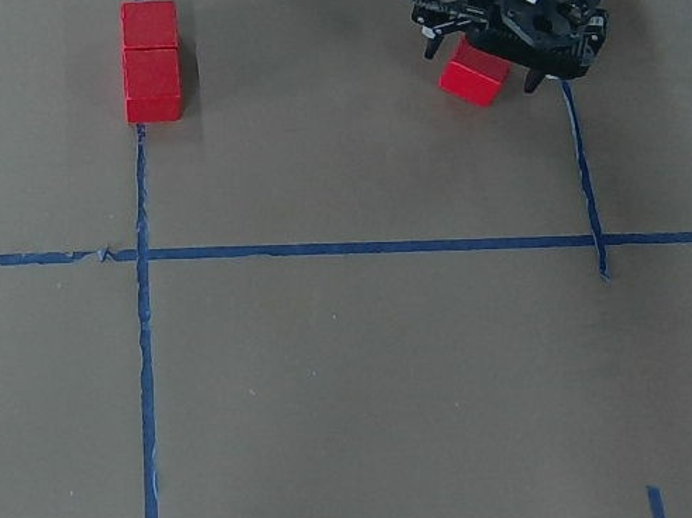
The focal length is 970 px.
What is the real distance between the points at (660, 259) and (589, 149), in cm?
11.4
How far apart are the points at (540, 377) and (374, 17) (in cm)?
36.3
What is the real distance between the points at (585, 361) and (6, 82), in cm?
56.0
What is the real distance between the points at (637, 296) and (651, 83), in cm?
21.2
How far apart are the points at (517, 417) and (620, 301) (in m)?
0.143
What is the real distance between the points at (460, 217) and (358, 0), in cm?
23.7
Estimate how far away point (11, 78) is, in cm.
89.6
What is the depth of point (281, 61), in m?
0.919
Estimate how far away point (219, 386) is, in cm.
78.7
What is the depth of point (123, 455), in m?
0.767
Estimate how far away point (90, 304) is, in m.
0.816
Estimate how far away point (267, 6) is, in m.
0.941
